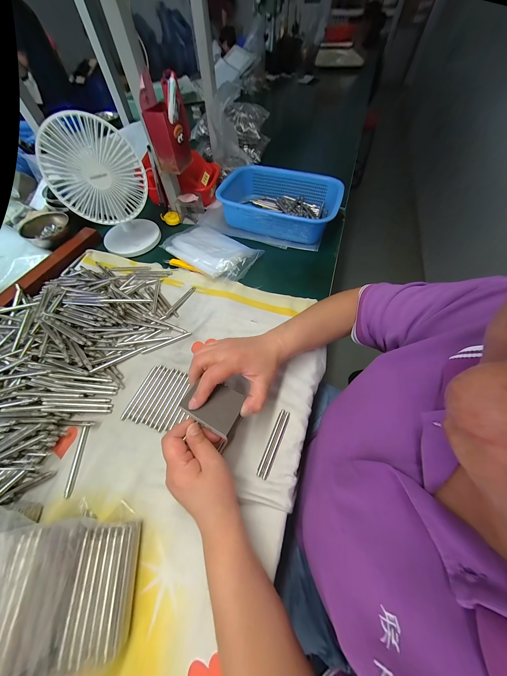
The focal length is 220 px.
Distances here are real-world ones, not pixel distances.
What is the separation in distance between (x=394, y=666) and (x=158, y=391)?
35.1 cm

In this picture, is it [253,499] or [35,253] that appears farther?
[35,253]

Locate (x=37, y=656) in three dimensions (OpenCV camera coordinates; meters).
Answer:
(-0.187, 0.276, 0.188)

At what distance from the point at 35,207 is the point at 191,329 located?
68.8 centimetres

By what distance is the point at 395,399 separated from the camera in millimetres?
246

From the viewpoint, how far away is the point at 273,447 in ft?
1.008

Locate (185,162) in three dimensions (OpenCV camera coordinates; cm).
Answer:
(-15.9, -41.2, 50.8)

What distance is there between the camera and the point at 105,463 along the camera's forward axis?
0.311 m

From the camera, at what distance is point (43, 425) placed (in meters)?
0.314

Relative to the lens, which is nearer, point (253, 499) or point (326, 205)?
point (253, 499)

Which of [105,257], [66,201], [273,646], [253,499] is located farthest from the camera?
[105,257]

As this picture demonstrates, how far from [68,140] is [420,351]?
0.637m

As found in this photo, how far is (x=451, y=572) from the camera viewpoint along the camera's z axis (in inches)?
5.46

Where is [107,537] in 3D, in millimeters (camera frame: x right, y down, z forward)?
(-165, 226, 245)

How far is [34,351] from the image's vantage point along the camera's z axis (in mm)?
384

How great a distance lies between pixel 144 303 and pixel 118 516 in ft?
1.147

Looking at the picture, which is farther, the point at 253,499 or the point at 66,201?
the point at 66,201

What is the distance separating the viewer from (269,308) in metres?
0.440

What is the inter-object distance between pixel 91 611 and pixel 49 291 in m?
0.517

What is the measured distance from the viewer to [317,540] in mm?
228

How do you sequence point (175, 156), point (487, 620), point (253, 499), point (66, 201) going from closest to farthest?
1. point (487, 620)
2. point (253, 499)
3. point (66, 201)
4. point (175, 156)

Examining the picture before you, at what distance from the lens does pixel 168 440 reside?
241mm

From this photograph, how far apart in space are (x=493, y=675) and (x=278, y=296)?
0.430 m
